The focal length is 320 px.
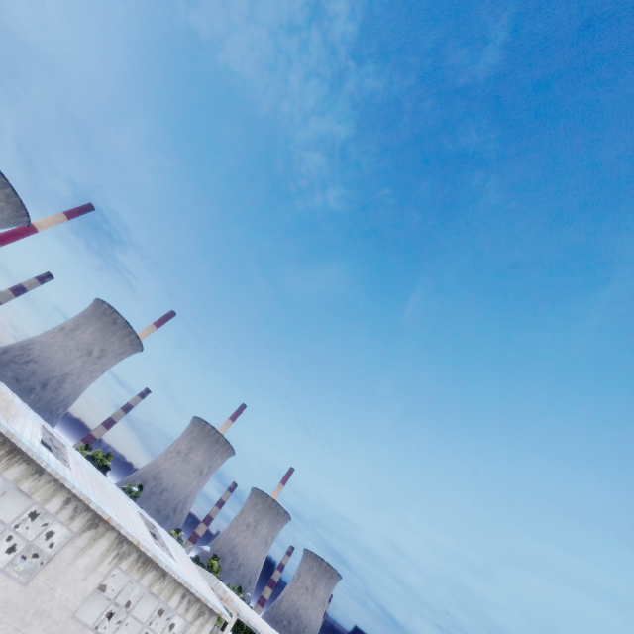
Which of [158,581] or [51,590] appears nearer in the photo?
[51,590]

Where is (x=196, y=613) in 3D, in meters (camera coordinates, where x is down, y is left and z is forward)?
(15.57, 6.32, 16.64)

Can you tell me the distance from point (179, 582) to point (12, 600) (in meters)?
6.80

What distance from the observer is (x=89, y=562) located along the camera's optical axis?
1383cm

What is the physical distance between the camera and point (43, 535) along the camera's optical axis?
24547mm

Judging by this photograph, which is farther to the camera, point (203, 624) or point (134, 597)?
point (134, 597)

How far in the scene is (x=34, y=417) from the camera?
17844 mm

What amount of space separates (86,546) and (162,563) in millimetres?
3626

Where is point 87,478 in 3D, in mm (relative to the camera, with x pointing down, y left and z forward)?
(8415, 11914, 16469)

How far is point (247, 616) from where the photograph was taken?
111 feet

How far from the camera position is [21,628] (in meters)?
12.2

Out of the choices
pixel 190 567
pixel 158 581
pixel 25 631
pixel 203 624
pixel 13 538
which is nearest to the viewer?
pixel 25 631

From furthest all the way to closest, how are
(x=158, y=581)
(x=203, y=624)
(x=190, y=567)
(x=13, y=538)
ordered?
(x=13, y=538), (x=190, y=567), (x=203, y=624), (x=158, y=581)

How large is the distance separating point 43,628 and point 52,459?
6.31 metres

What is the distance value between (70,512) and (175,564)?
6.91m

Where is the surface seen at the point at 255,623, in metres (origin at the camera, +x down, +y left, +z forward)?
(33.16, 6.70, 34.28)

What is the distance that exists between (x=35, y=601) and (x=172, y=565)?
5.66 meters

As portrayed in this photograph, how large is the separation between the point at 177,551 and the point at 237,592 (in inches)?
2337

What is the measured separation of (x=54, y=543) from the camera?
25.0m

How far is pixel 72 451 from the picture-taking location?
62.6ft

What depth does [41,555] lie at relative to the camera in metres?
24.3

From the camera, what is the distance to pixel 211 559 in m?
62.3

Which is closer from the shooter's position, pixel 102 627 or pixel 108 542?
pixel 108 542
